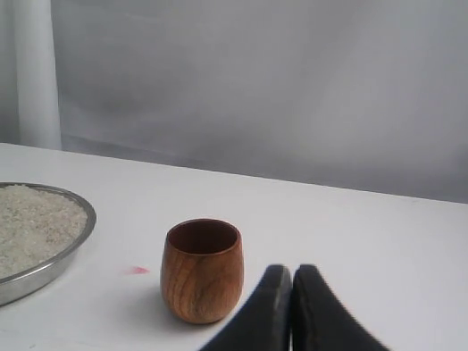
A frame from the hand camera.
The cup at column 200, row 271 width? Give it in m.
0.071 m.

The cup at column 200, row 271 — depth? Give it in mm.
362 mm.

